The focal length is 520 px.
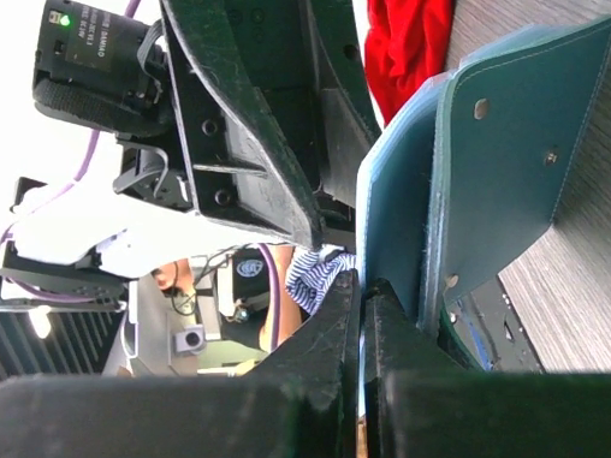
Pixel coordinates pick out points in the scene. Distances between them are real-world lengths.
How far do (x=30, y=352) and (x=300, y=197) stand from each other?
4.311m

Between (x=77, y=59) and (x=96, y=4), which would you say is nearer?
(x=77, y=59)

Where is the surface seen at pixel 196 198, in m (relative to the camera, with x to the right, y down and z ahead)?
(-0.045, -0.013, 0.226)

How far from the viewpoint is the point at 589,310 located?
0.209m

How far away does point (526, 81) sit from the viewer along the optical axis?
0.164m

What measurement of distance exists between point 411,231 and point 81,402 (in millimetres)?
106

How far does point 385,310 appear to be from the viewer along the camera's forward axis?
0.108 m

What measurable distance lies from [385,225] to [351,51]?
0.405 ft

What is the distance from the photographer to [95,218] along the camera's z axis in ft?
1.454

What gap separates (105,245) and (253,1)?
0.342 m

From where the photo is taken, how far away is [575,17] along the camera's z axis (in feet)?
0.691

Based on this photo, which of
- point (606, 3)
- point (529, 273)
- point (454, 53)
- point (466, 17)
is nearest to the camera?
point (606, 3)

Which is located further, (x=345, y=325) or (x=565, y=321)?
(x=565, y=321)

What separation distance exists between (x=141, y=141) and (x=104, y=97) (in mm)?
47

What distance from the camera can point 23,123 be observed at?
73.3 cm

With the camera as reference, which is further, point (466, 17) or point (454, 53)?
point (454, 53)

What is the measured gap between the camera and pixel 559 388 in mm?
32

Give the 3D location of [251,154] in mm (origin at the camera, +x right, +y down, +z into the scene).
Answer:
(-19, -28, 200)

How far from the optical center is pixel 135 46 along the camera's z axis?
11.03 inches

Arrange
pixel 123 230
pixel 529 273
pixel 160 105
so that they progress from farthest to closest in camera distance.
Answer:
pixel 123 230, pixel 160 105, pixel 529 273

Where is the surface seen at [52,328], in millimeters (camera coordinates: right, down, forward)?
(-1899, 757, 4227)

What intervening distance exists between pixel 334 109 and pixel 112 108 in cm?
14.1

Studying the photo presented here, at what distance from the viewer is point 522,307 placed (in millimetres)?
281
